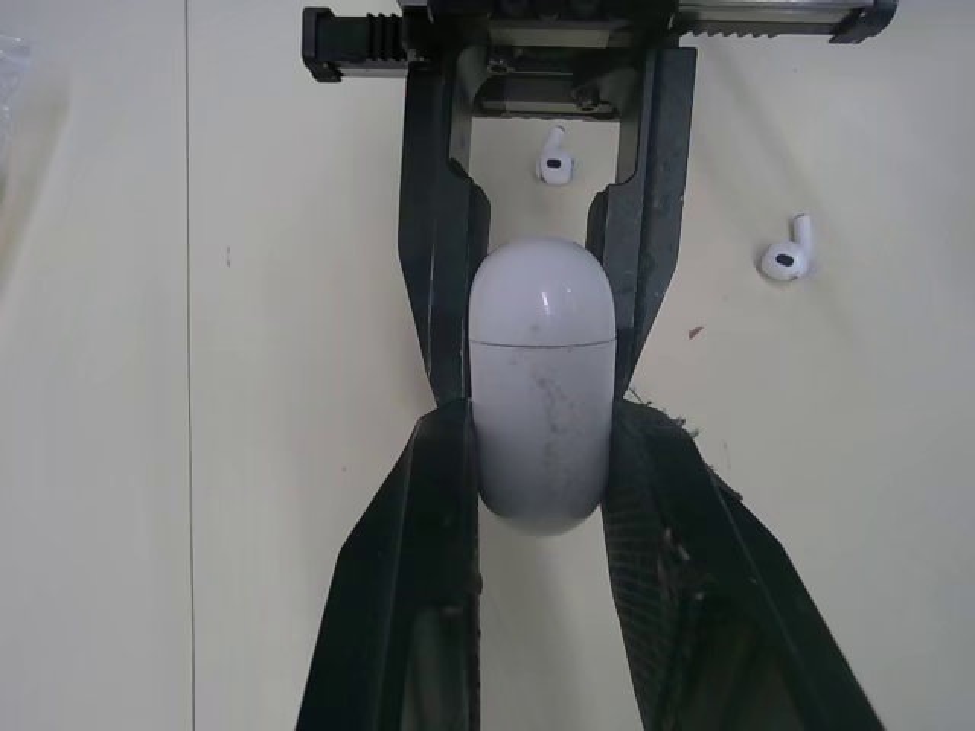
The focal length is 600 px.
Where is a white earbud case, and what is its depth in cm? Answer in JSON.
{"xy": [540, 402], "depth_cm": 8.0}
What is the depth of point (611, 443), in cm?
8.5
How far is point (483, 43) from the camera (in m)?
0.109
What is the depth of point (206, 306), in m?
0.284
